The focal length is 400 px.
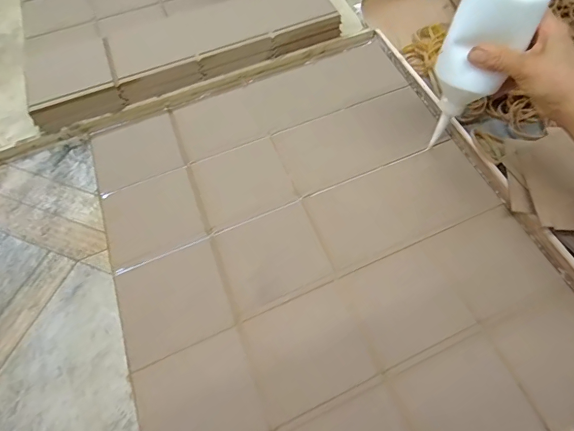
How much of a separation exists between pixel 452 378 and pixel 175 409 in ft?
0.873

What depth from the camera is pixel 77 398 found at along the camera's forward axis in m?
0.419

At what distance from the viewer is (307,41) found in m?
0.577

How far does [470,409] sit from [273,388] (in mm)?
181

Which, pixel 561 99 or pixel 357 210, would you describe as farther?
pixel 357 210

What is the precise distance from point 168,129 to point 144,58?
112mm

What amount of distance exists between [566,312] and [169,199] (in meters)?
0.457

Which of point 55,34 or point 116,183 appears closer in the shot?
point 116,183

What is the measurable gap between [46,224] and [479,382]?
50.5 centimetres

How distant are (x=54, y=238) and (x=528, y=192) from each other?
1.780 feet

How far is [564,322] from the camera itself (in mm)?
380

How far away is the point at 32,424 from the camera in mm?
416

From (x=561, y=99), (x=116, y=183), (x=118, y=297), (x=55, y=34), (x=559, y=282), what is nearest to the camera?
(x=561, y=99)

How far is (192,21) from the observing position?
619 mm

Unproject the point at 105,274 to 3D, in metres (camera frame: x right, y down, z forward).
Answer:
(-0.196, 0.062, 0.477)

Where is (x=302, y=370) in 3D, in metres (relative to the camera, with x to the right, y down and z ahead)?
(0.018, 0.144, 0.393)

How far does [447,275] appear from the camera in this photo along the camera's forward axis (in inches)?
15.95

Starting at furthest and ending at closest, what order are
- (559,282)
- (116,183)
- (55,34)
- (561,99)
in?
(55,34)
(116,183)
(559,282)
(561,99)

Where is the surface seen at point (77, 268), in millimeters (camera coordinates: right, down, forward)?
(-228, 56, 485)

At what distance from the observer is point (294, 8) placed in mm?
596

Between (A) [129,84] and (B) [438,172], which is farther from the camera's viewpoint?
(A) [129,84]

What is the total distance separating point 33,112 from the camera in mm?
549

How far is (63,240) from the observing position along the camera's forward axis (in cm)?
50.2
